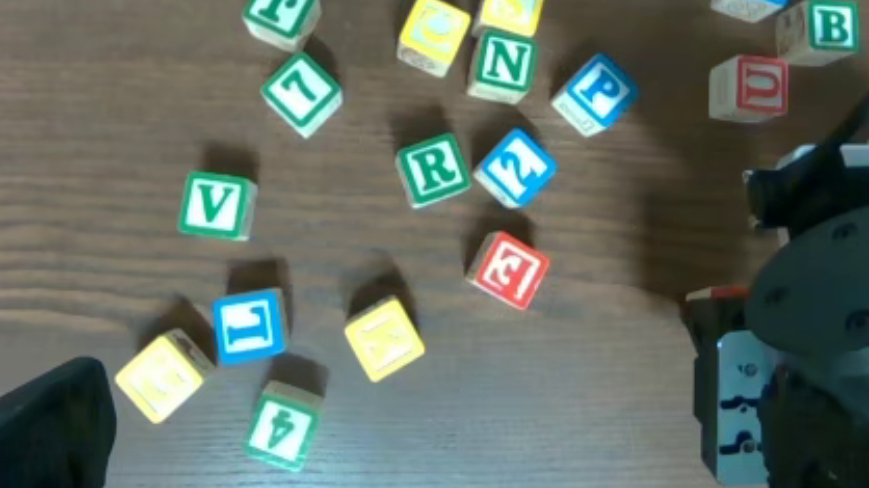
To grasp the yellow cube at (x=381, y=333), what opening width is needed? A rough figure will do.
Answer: Maybe 0.03 m.
